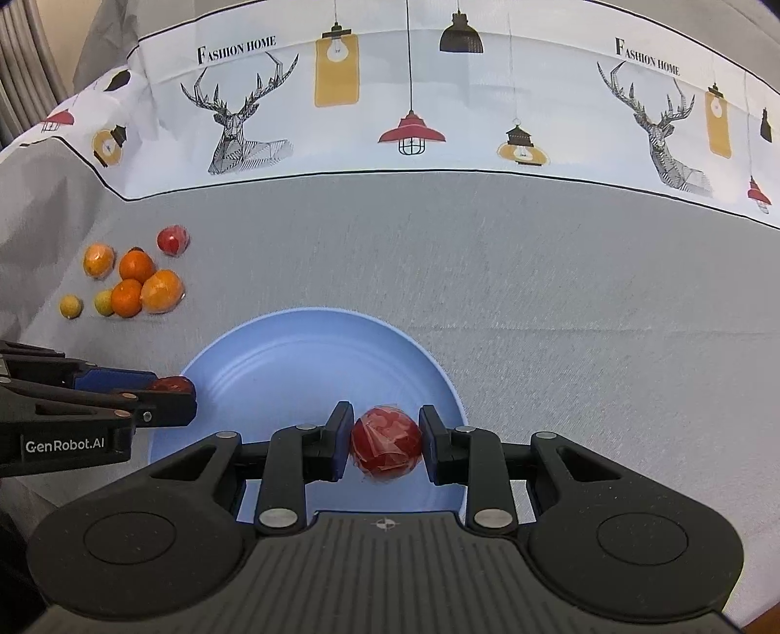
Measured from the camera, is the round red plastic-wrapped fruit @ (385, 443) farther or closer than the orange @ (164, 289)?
closer
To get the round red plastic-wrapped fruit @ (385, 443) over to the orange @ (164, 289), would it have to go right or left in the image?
left
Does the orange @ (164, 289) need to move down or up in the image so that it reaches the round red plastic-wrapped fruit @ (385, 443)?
down
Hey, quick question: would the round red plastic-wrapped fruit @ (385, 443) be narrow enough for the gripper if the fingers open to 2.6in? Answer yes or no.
yes
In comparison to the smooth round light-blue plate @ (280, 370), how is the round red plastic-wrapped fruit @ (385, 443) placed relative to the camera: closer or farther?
closer
